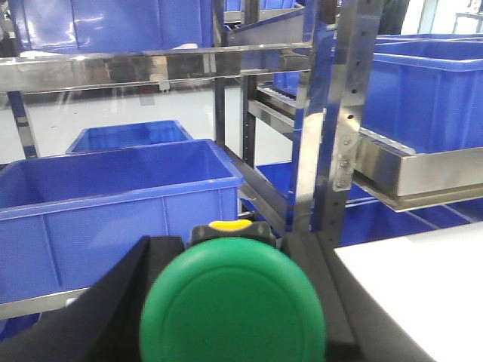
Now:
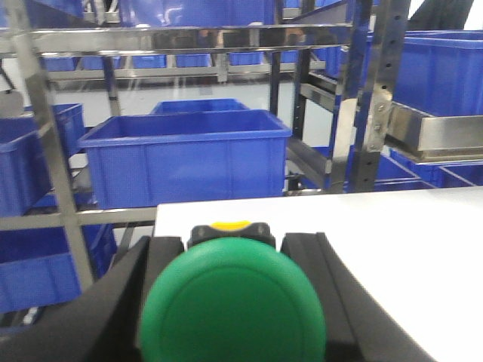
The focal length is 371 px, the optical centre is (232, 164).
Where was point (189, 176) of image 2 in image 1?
[113, 247]
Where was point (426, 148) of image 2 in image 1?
[405, 193]
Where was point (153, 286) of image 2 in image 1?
on the gripper
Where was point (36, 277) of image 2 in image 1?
out of view
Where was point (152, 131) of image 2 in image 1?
[70, 175]
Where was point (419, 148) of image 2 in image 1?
[397, 193]
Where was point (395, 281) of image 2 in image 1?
out of view
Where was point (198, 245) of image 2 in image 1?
on the gripper
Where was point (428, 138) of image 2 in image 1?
[407, 180]
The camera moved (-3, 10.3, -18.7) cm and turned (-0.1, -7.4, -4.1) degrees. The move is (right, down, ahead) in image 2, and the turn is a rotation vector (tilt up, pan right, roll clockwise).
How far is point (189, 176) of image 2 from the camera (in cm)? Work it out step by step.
Same point in image 1: (113, 247)
Lens distortion: small
With the camera's turn undone = (113, 247) rotated by (0.1, 7.4, 4.1) degrees = (159, 237)
Disparity in y = 237 - 176 = 61 px
Pixels from centre = 237 - 164 = 73 px
Depth = (focal length * move down - pixels from centre * move ahead) / disparity = (371 * 10.3 - 73 * (-18.7)) / 61 = (3821.3 - (-1365.1)) / 61 = 5186.4 / 61 = 85.0 cm
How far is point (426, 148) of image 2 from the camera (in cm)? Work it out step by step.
Same point in image 1: (405, 193)
Lens distortion: small
With the camera's turn undone = (405, 193) rotated by (0.1, 7.4, 4.1) degrees = (465, 209)
Disparity in y = 209 - 148 = 61 px
Pixels from centre = 209 - 164 = 45 px
Depth = (focal length * move down - pixels from centre * move ahead) / disparity = (371 * 10.3 - 45 * (-18.7)) / 61 = (3821.3 - (-841.5)) / 61 = 4662.8 / 61 = 76.4 cm
